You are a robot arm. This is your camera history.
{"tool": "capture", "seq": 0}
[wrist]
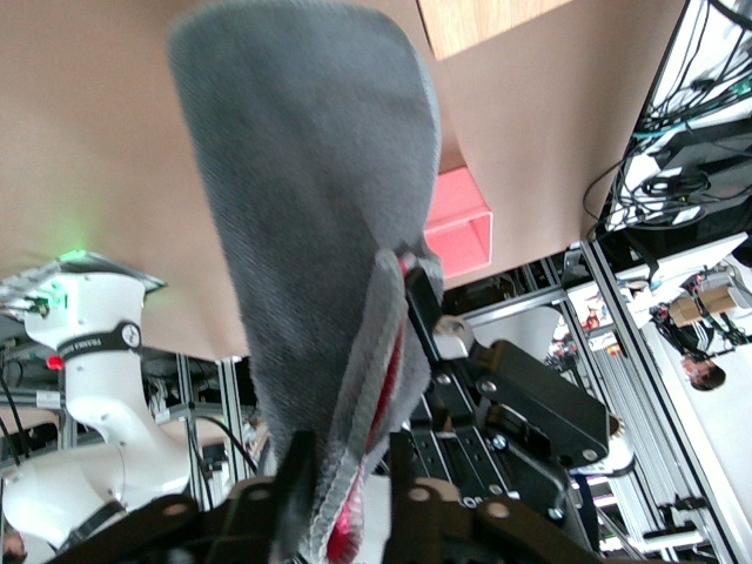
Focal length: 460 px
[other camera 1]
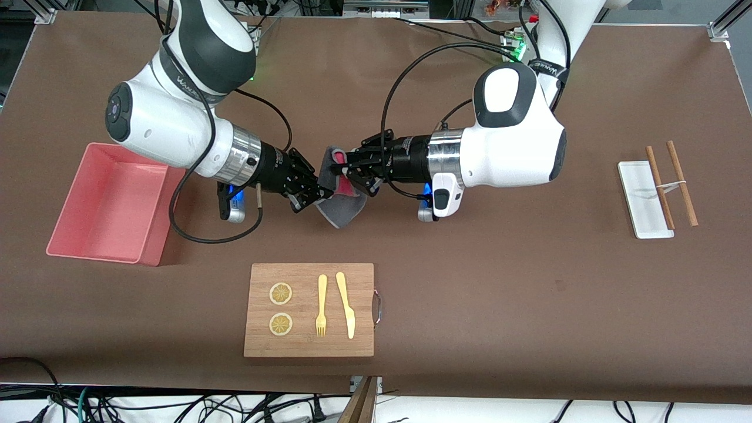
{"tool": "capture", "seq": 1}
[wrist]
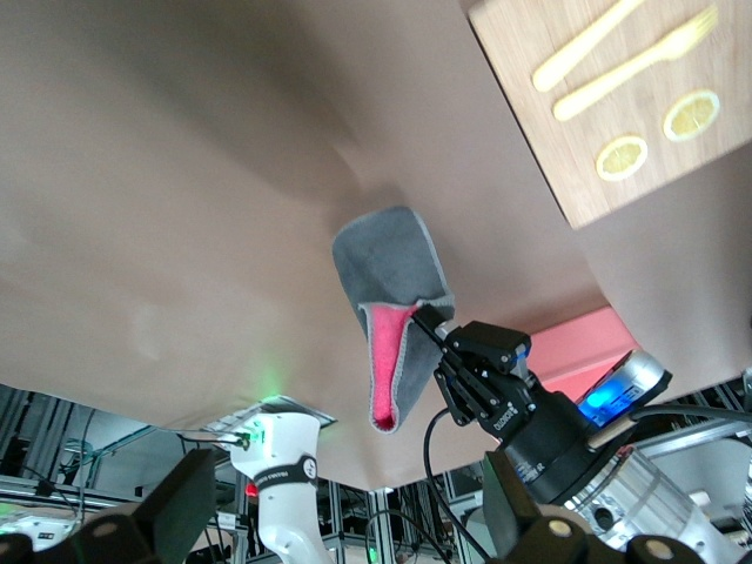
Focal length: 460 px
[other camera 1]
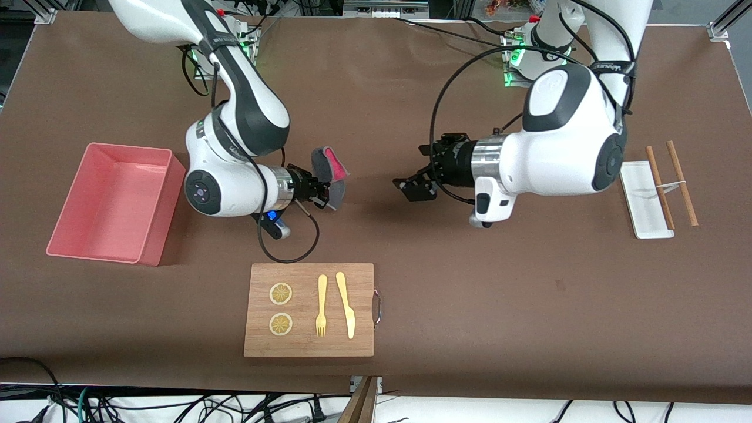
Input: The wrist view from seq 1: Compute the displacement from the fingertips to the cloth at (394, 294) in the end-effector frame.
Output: In the tool frame, the cloth at (394, 294) is offset from the fingertips by 0.025 m right, 0.026 m up and 0.326 m forward.
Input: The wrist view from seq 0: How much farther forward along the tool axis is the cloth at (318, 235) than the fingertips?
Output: The gripper's remaining advance to be level with the cloth at (318, 235) is 0.026 m.
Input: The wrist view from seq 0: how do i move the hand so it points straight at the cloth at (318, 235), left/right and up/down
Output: To aim the arm at the cloth at (318, 235), jog it 0.015 m left and 0.081 m up.
